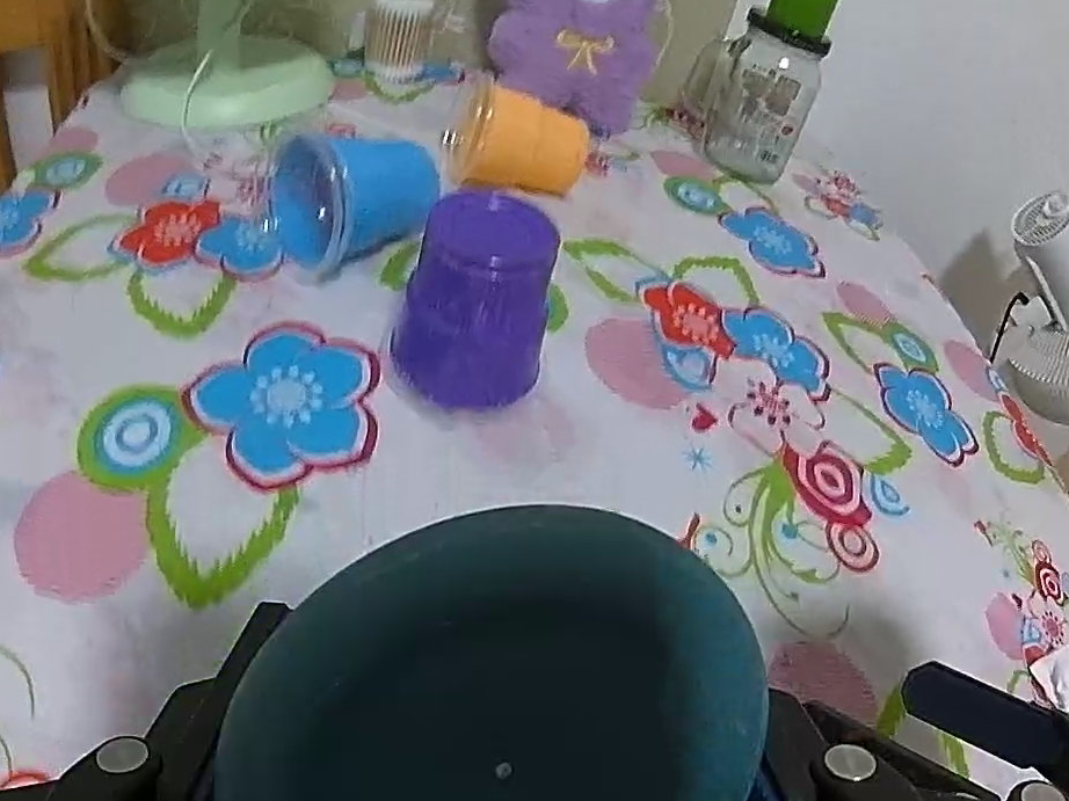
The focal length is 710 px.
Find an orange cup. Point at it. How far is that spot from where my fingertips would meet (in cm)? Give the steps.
Where the fingertips would meet: pixel (477, 615), depth ≈ 13.1 cm
Orange cup: pixel (516, 142), depth ≈ 41.2 cm
Ahead = object depth - fingertip depth = 41.2 - 13.1 = 28.1 cm
Right of the fingertips ≈ 2.3 cm
Down from the fingertips ≈ -21.1 cm
Distance = sqrt(ahead^2 + right^2 + down^2) = sqrt(28.1^2 + 2.3^2 + (-21.1)^2) = 35.2 cm
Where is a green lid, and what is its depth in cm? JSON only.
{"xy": [805, 4], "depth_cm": 44.0}
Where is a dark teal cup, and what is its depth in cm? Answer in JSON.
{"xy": [491, 736], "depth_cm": 7.8}
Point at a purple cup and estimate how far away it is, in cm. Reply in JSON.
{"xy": [475, 301], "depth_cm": 27.1}
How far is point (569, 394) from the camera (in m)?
0.334
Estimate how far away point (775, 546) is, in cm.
29.4
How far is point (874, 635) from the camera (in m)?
0.270
